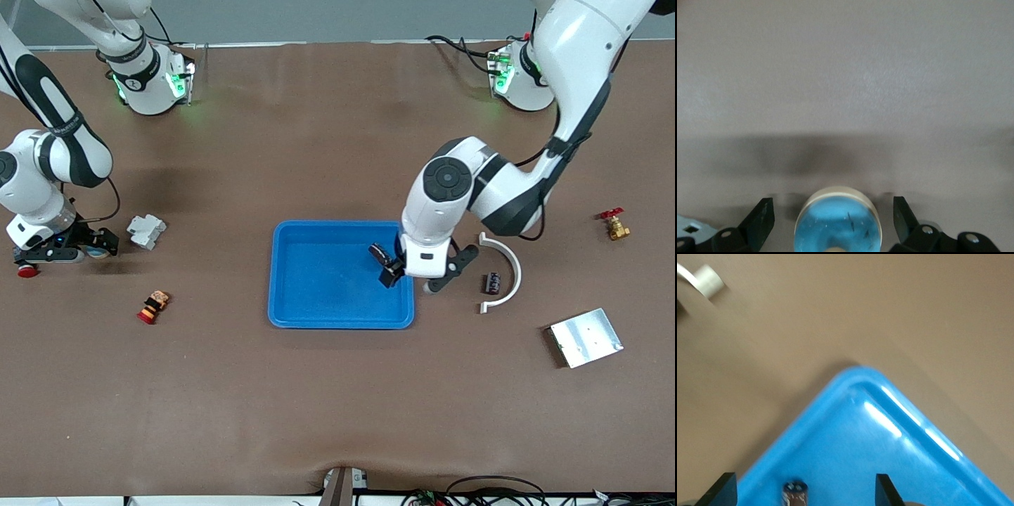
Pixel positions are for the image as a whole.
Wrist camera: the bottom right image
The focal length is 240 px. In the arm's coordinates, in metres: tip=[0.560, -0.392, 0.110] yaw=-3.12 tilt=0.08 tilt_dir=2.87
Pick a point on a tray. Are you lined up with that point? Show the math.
Tray: pixel (898, 449)
Where the gripper would land: (804, 439)
Offset right in the picture ≈ 0.113 m
Offset up in the picture ≈ -0.017 m
Picture right, in the arm's axes = (cos(yaw), sin(yaw)) = (cos(-3.12), sin(-3.12)) = (-1.000, -0.022)
Picture up, in the arm's axes = (-sin(yaw), cos(yaw)) = (0.022, -1.000)
Move = offset right × picture right + offset up × picture up = 0.113 × (-1.000, -0.022) + (-0.017) × (0.022, -1.000) = (-0.113, 0.015) m
New position = tip + move = (0.560, -0.392) + (-0.113, 0.015) = (0.447, -0.377) m
Length of the move = √((-0.113)² + 0.015²) = 0.114 m
Lined up (within 0.02 m)? 0.114 ≥ 0.02, so no
